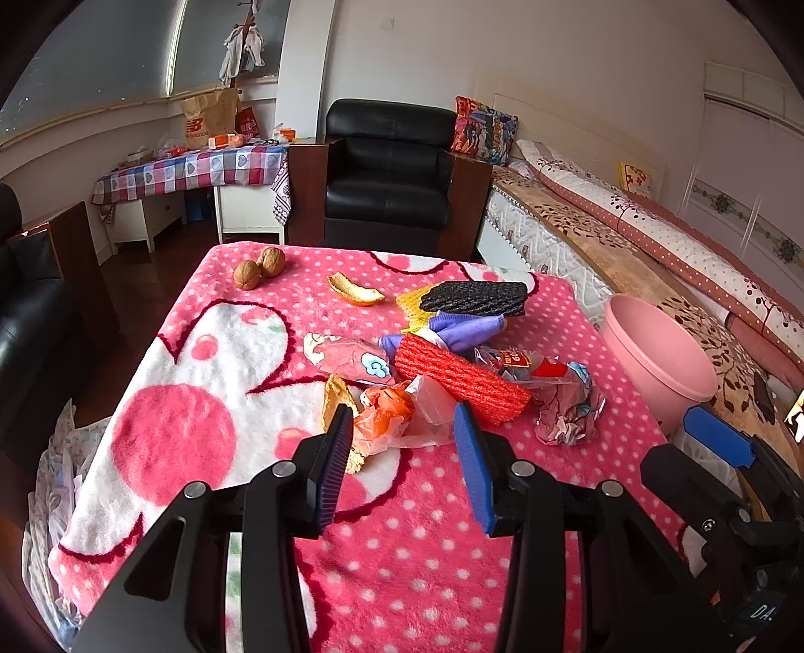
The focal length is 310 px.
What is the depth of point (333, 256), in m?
0.38
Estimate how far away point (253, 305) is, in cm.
30.0
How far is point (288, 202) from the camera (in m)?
1.22
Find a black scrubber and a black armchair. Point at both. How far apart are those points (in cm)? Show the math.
Black scrubber: pixel (473, 298), depth ≈ 26.7 cm
Black armchair: pixel (397, 193), depth ≈ 128.4 cm
Offset across the image ≈ 58.9 cm
Depth offset = 128.4 - 26.7 = 101.7 cm
Straight-line distance = √(offset across the image² + depth offset²) = √(58.9² + 101.7²) = 117.5 cm
